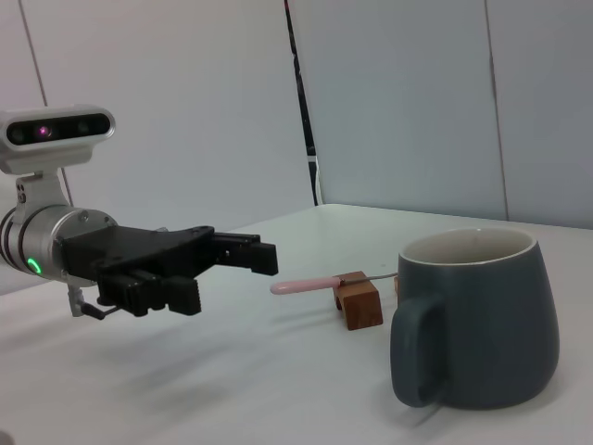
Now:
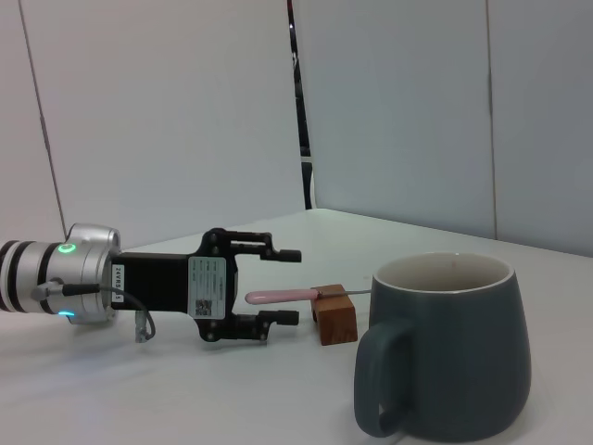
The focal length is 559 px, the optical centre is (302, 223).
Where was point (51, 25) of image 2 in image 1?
[56, 39]
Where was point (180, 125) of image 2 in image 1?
[187, 130]
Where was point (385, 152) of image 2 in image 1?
[391, 143]
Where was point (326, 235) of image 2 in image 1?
[338, 229]
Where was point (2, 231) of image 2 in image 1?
hidden
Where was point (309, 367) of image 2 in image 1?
[338, 351]
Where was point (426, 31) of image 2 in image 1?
[425, 20]
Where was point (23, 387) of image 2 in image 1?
[61, 389]
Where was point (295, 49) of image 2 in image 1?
[294, 50]
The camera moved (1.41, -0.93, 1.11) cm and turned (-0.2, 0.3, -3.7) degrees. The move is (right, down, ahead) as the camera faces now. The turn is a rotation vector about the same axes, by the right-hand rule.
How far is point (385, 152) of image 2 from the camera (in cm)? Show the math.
Same point in image 1: (391, 143)
Lens distortion: small
Without the rotation = (391, 143) rotated by (0.2, -0.3, 3.7) degrees = (393, 147)
Parallax in x = 393 − 385 = 8 px, too small to triangulate
Depth ≈ 85.6 cm
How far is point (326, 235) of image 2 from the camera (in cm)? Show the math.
Same point in image 1: (338, 229)
Lens distortion: small
Without the rotation = (338, 229) rotated by (0.2, -0.3, 3.7) degrees = (335, 229)
Parallax in x = 335 − 326 = 9 px, too small to triangulate
Depth ≈ 82.1 cm
